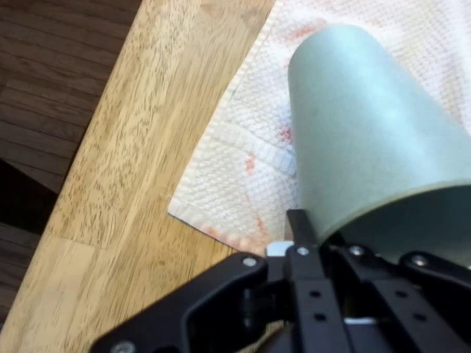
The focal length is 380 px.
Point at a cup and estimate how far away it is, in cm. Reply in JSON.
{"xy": [388, 119], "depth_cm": 14.3}
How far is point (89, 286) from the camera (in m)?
0.236
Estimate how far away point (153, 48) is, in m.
0.271
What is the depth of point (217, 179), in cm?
25.3
